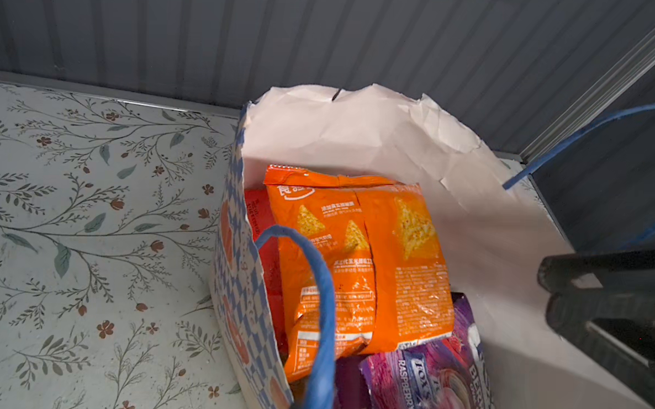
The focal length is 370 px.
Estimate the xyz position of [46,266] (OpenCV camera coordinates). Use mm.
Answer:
(-306, 63, 387)

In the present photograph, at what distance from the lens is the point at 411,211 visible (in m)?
0.267

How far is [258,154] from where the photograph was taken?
29.1 centimetres

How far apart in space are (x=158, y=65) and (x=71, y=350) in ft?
1.319

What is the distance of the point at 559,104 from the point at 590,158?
0.127 m

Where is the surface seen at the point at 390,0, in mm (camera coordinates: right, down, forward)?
(92, -287, 571)

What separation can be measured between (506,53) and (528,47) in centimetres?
4.1

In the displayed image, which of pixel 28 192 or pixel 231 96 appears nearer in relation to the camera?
pixel 28 192

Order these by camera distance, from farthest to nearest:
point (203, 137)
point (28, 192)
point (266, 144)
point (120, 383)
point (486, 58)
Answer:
point (486, 58)
point (203, 137)
point (28, 192)
point (120, 383)
point (266, 144)

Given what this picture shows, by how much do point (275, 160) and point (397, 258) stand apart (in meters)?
0.127

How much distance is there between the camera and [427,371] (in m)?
0.271

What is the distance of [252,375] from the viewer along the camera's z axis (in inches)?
8.88

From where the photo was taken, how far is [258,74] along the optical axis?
0.622 meters

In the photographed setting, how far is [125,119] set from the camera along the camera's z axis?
533mm

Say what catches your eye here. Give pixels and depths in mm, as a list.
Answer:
- orange packet (357,258): 232 mm

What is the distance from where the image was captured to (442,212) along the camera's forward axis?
342mm

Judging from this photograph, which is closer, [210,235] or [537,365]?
[537,365]

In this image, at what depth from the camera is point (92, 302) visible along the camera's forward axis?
38.6cm
